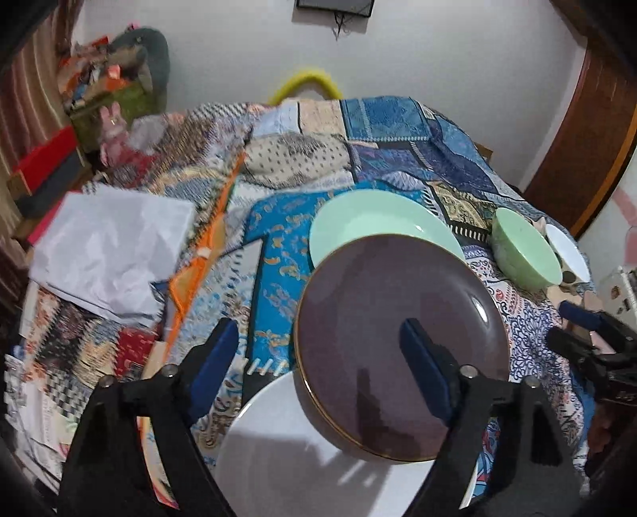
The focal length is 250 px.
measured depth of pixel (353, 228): 27 cm.
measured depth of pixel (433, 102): 125 cm.
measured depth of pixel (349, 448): 13 cm.
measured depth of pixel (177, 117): 65 cm.
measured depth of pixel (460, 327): 18 cm.
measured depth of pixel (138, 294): 34 cm.
